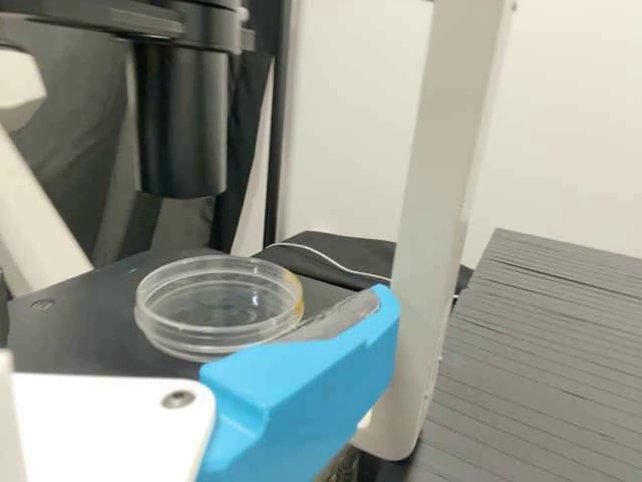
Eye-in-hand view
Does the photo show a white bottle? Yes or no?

No.

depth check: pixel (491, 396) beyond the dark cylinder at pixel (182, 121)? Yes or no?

Yes.

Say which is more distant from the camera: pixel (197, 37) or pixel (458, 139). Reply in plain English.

Pixel (197, 37), by depth.

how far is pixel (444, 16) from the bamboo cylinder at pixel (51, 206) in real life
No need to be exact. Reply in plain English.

I can't see the bamboo cylinder here.

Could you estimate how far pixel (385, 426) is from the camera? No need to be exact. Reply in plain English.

About 20 cm from the camera.

